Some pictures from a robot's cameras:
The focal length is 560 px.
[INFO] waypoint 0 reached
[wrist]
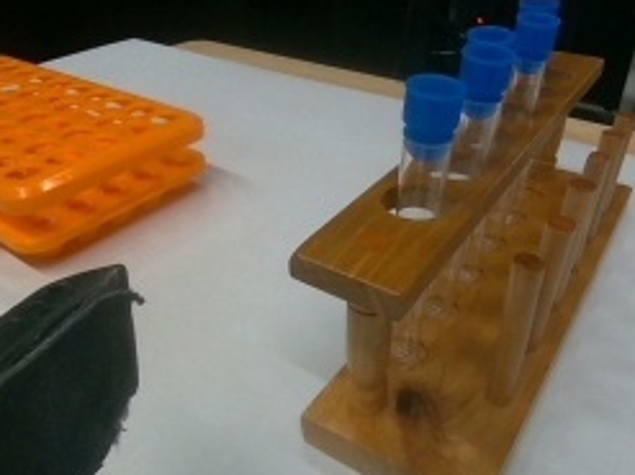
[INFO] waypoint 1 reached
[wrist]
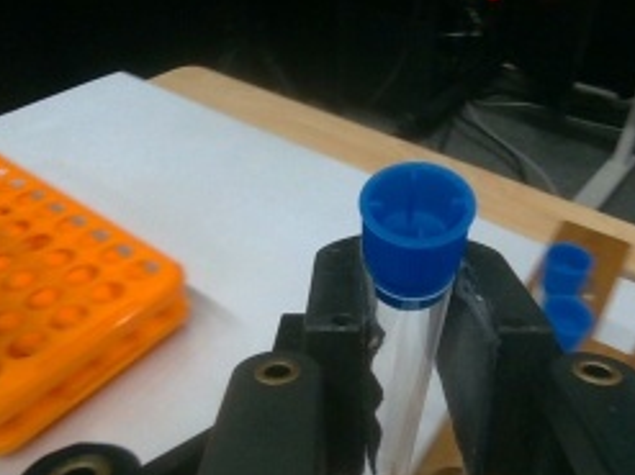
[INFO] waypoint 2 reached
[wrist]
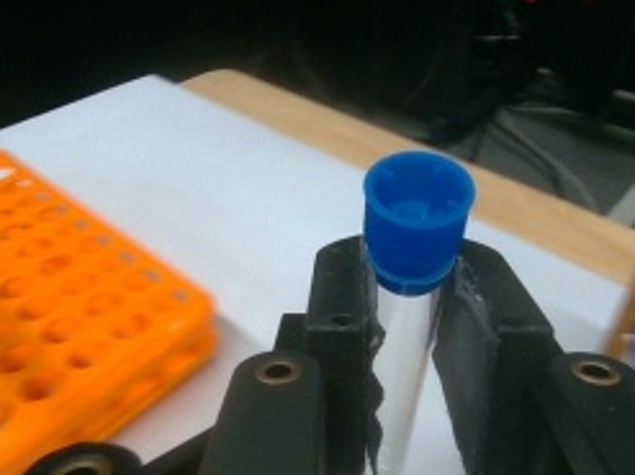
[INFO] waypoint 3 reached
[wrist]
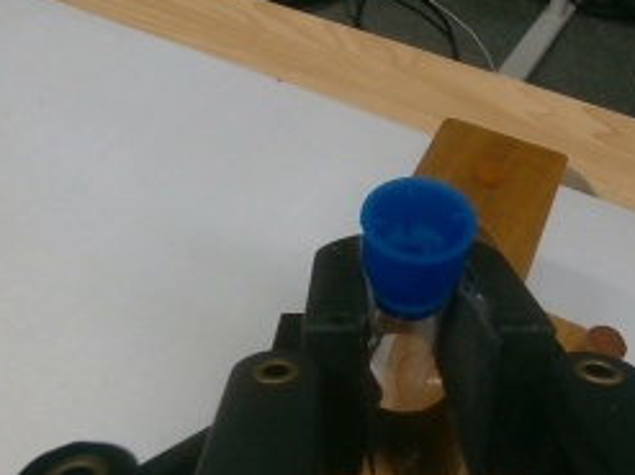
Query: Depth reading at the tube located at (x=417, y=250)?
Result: 7.3 cm
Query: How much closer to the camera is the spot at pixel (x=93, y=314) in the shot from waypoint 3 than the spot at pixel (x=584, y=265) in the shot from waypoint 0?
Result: 4.1 cm
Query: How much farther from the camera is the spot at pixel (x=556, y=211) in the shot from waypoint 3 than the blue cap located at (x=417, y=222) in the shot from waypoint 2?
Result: 17.6 cm
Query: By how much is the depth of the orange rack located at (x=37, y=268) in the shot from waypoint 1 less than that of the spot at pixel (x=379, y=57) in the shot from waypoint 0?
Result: 129.4 cm
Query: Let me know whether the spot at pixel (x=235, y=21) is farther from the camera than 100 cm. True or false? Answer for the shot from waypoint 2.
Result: True
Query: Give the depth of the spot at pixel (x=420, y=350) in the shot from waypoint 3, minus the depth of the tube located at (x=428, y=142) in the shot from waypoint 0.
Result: -6.7 cm
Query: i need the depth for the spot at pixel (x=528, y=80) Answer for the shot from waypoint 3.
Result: 134.1 cm
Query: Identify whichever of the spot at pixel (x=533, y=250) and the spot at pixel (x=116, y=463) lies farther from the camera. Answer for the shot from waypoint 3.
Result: The spot at pixel (x=533, y=250)
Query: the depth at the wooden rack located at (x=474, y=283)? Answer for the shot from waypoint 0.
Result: 25.2 cm
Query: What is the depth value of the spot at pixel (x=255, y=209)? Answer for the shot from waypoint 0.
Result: 34.5 cm
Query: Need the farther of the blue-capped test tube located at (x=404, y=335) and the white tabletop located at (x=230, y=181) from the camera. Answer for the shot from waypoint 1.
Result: The white tabletop
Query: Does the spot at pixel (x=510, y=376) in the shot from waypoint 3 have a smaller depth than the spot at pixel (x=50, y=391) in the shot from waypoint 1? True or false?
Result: True
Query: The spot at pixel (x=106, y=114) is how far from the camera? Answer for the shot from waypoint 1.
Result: 56.2 cm
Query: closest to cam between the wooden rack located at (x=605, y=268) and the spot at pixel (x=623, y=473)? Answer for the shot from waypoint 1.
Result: The spot at pixel (x=623, y=473)
